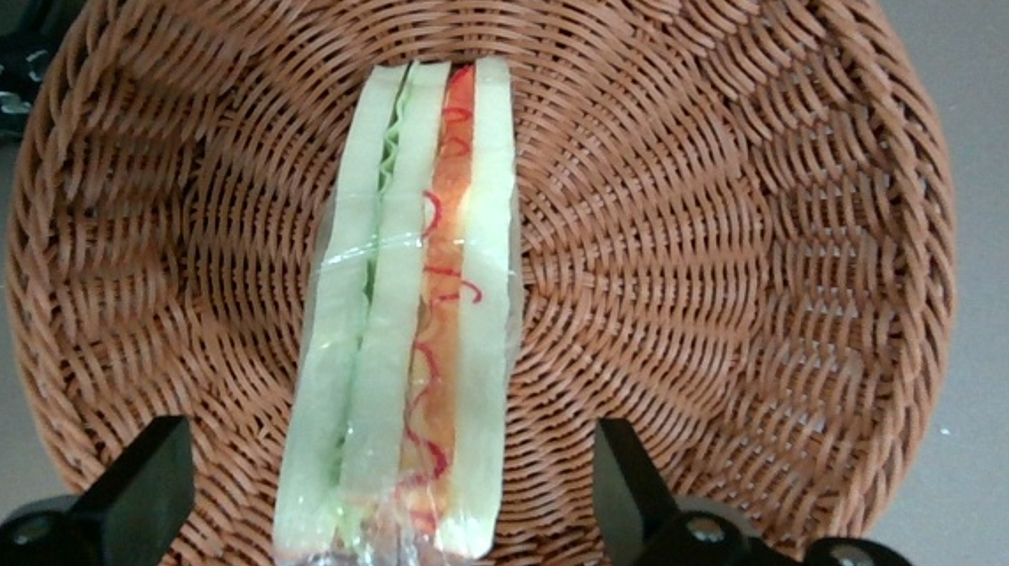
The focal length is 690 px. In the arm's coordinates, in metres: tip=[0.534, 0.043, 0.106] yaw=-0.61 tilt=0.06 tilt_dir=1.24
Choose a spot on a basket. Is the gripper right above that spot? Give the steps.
Basket: at (727, 129)
Spot straight below the gripper: (398, 427)
Gap right in the picture ≈ 0.112 m
Gap up in the picture ≈ 0.071 m
Picture right, in the arm's axes = (cos(yaw), sin(yaw)) = (cos(-0.61), sin(-0.61)) = (0.820, -0.573)
Picture up, in the arm's axes = (-sin(yaw), cos(yaw)) = (0.573, 0.820)
Move = gap right × picture right + gap up × picture up = 0.112 × (0.820, -0.573) + 0.071 × (0.573, 0.820) = (0.133, -0.006) m
New position = tip + move = (0.534, 0.043) + (0.133, -0.006) = (0.667, 0.037) m
Length of the move = √(0.133² + (-0.006)²) = 0.133 m
Lined up (within 0.02 m)? 0.133 ≥ 0.02, so no
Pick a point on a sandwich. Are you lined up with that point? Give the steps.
Sandwich: at (410, 323)
Spot straight below the gripper: (398, 427)
Gap right in the picture ≈ 0.003 m
Gap up in the picture ≈ 0.024 m
Picture right, in the arm's axes = (cos(yaw), sin(yaw)) = (cos(-0.61), sin(-0.61)) = (0.820, -0.573)
Picture up, in the arm's axes = (-sin(yaw), cos(yaw)) = (0.573, 0.820)
Move = gap right × picture right + gap up × picture up = 0.003 × (0.820, -0.573) + 0.024 × (0.573, 0.820) = (0.016, 0.018) m
New position = tip + move = (0.534, 0.043) + (0.016, 0.018) = (0.550, 0.061) m
Length of the move = √(0.016² + 0.018²) = 0.024 m
Lined up (within 0.02 m)? 0.024 ≥ 0.02, so no
